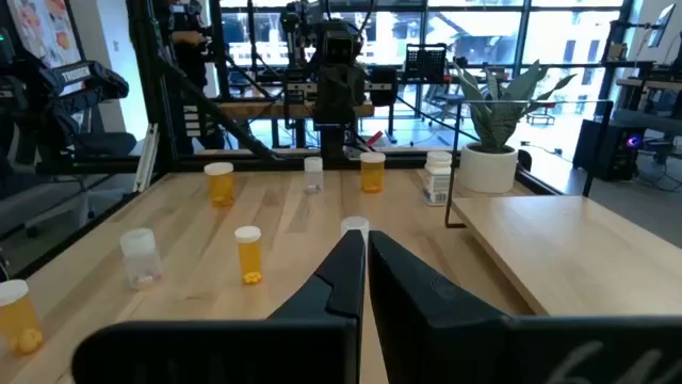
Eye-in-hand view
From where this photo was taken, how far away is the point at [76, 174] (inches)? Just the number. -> 30
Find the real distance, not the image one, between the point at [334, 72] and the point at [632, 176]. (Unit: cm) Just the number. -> 346
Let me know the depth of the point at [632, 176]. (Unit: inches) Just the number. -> 116
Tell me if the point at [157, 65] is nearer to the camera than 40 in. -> Yep.
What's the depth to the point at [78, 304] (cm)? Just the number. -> 35
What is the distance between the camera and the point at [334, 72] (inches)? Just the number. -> 21
